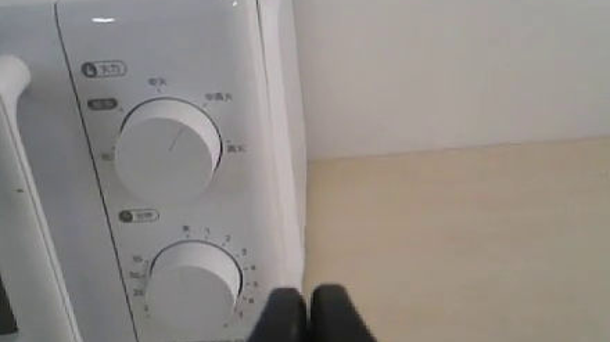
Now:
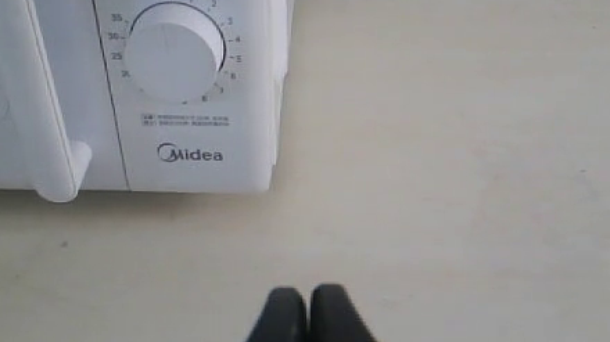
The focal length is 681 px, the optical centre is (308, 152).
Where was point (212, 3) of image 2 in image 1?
[226, 238]
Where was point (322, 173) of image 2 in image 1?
out of view
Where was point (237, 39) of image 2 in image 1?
[252, 267]
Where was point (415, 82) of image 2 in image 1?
[431, 253]
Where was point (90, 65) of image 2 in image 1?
[113, 303]
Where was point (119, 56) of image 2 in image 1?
[141, 293]
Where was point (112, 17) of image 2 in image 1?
[133, 259]
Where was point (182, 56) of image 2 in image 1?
[200, 292]
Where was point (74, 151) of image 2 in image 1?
out of view
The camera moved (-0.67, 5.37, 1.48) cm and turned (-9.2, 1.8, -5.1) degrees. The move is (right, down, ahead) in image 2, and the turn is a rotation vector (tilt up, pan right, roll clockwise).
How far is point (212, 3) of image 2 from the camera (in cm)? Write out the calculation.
Match in image 1: (226, 238)
Lens distortion: small
Corrected for the turn = (226, 238) rotated by (9.2, -1.8, 5.1) degrees = (202, 120)
Parallax in y = 120 - 3 = 117 px
Pixels from centre = 120 - 152 = -32 px
Depth = (focal length * move down - pixels from centre * move ahead) / parallax = (681 * 5.37 - (-32) * 1.48) / 117 = (3656.97 - (-47.36)) / 117 = 3704.33 / 117 = 31.7 cm
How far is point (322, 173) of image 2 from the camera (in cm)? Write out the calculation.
Match in image 1: out of view, so can't triangulate
Depth by eye ≈ 42.3 cm
